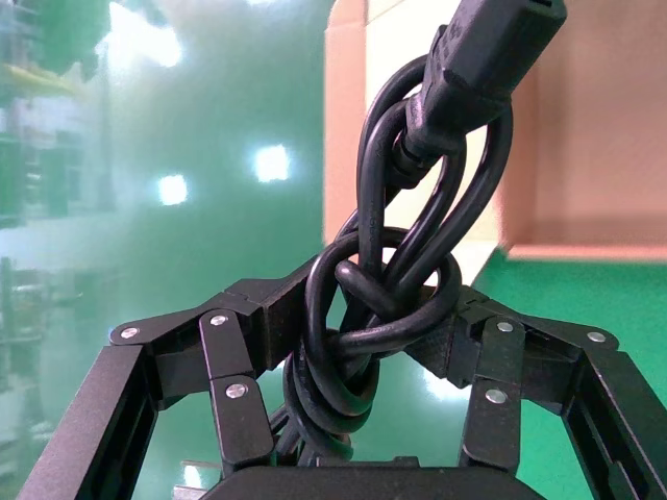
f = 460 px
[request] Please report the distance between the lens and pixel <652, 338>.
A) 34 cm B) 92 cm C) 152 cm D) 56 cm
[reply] A
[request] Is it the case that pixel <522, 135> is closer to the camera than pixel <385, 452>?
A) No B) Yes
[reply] B
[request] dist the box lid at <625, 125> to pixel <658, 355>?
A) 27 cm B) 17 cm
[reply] B
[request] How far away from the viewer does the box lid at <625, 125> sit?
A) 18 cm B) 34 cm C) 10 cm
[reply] B
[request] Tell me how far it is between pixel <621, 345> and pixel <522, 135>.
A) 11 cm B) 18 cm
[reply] B
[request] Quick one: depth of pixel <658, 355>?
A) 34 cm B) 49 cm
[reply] A
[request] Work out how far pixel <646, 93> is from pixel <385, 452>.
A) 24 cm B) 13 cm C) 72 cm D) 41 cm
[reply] D
